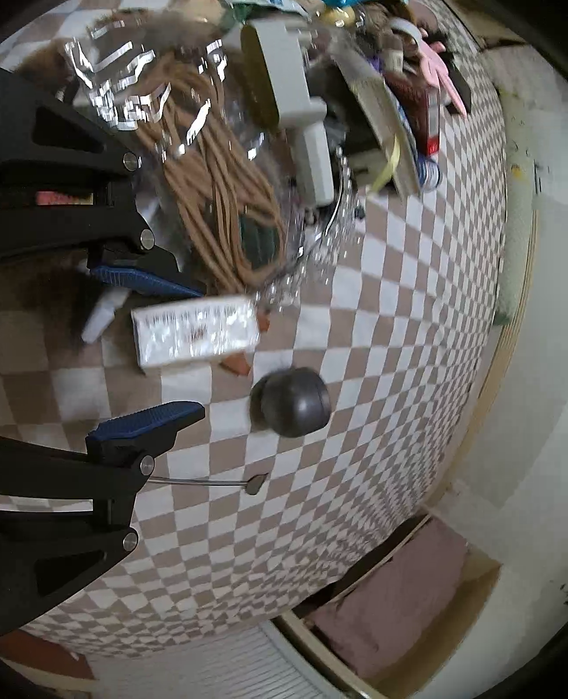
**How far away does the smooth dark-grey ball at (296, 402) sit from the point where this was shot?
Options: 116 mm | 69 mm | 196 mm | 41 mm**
196 mm

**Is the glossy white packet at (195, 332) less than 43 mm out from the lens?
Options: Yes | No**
No

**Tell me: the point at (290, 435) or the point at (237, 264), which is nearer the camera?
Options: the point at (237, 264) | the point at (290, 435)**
the point at (237, 264)

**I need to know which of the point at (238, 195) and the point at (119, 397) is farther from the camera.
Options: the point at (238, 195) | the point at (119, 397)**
the point at (119, 397)

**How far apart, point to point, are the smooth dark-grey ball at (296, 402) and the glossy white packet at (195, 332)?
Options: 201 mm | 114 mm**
114 mm

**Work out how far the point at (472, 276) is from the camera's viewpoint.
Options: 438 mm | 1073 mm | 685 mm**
438 mm

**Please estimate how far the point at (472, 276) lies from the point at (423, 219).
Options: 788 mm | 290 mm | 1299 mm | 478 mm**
290 mm

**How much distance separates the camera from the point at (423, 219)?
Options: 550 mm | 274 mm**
274 mm

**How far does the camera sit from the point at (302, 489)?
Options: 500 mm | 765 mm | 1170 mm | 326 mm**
326 mm

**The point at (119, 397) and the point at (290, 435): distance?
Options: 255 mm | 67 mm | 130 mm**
130 mm

